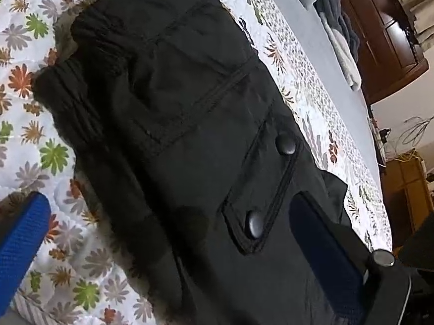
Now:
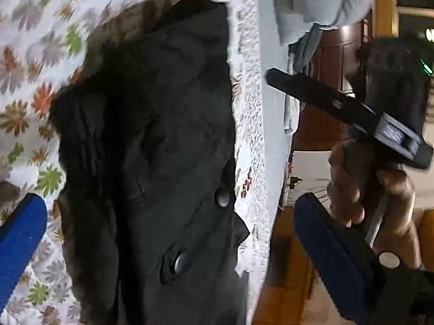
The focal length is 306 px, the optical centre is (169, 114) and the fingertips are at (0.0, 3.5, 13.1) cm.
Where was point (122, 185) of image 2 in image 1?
[122, 132]
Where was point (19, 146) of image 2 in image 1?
[7, 125]
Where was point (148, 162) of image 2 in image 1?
[143, 103]
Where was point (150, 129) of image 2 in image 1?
[133, 70]
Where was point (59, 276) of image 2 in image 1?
[107, 269]
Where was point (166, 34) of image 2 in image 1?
out of view
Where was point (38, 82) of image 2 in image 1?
[11, 65]
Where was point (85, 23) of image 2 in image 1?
[45, 10]
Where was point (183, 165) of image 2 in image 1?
[197, 103]
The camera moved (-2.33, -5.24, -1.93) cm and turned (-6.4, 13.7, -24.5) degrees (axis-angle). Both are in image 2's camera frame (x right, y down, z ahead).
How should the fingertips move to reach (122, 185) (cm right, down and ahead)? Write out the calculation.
Same point in image 1: (122, 132)
Lens distortion: small
Corrected for the turn = (122, 132) rotated by (6.4, -13.7, 24.5) degrees = (49, 60)
Disparity in y = 60 - 185 = -125 px
Pixels from centre = 60 - 114 = -54 px
Depth = (focal length * move down - pixels from centre * move ahead) / disparity = (306 * (-5.24) - (-54) * (-1.93)) / (-125) = (-1603.44 - 104.22) / (-125) = -1707.66 / (-125) = 13.7 cm
Right of the camera ≈ -2.2 cm
Down from the camera ≈ 3.3 cm
From the fingertips = (right, down, depth) - fingertips = (-2.2, 3.3, 13.7) - (0.0, 3.5, 13.1) = (-2.2, -0.2, 0.6) cm
Between the fingers? maybe
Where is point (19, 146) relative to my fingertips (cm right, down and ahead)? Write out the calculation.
Same point in image 1: (7, 125)
Lens distortion: large, but it has little effect on this depth
Corrected for the turn = (7, 125) rotated by (6.4, -13.7, 24.5) degrees = (-83, -9)
Disparity in y = -9 - 146 = -155 px
Pixels from centre = -9 - 114 = -123 px
Depth = (focal length * move down - pixels from centre * move ahead) / disparity = (306 * (-5.24) - (-123) * (-1.93)) / (-155) = (-1603.44 - 237.39) / (-155) = -1840.83 / (-155) = 11.9 cm
Right of the camera ≈ -6.4 cm
Down from the camera ≈ 1.4 cm
From the fingertips = (right, down, depth) - fingertips = (-6.4, 1.4, 11.9) - (0.0, 3.5, 13.1) = (-6.4, -2.1, -1.2) cm
Between the fingers? no
